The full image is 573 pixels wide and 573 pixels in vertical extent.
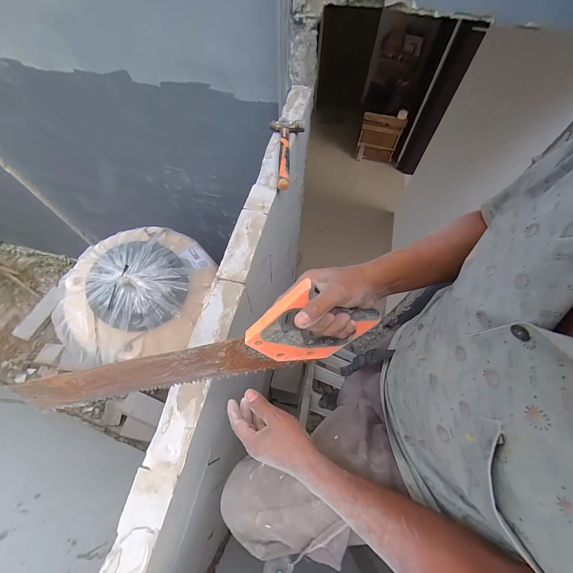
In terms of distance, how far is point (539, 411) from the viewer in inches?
6.97

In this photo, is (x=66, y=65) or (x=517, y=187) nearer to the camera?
(x=517, y=187)

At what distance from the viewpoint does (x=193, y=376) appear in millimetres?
409

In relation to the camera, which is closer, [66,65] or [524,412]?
[524,412]

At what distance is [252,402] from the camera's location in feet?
1.31

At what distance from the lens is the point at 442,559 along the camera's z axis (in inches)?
10.63

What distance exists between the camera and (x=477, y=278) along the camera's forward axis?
0.880 feet

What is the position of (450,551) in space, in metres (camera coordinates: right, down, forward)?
(0.163, 0.263, 0.274)

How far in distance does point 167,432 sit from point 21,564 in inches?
28.87

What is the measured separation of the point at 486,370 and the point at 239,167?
148.6cm

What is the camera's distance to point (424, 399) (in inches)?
11.47

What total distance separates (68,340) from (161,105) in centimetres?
115.3

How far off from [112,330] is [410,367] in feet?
4.37

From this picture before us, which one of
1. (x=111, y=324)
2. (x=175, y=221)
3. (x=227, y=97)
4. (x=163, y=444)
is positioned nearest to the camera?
(x=163, y=444)

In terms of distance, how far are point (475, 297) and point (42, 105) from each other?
1950 millimetres

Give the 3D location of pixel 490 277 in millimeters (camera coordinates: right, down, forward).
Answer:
(186, -8, 251)

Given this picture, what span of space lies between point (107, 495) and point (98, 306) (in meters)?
0.84

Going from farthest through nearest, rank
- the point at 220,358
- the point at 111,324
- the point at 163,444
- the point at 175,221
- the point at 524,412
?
the point at 175,221 → the point at 111,324 → the point at 163,444 → the point at 220,358 → the point at 524,412

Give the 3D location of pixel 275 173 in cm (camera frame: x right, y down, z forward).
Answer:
(-3.3, -32.9, 80.4)

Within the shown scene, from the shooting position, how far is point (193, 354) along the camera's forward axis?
1.239ft

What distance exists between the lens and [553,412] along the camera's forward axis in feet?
0.56

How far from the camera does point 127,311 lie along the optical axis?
1239mm

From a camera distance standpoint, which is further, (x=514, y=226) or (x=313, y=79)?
(x=313, y=79)
